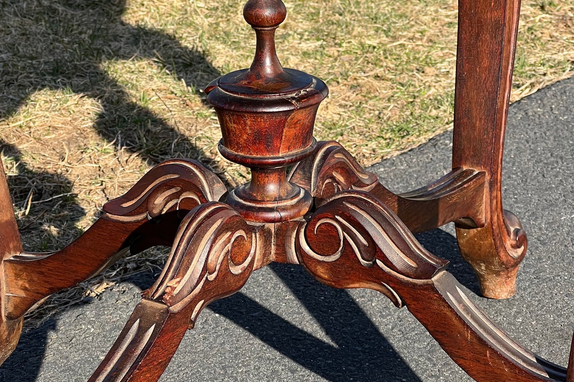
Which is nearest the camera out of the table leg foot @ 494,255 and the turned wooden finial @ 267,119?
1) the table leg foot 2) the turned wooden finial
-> 2
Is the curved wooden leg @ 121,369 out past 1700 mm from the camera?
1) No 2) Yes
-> 1
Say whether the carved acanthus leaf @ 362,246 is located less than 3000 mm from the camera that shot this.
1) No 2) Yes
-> 2
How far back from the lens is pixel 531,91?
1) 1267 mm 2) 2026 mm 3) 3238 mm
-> 2
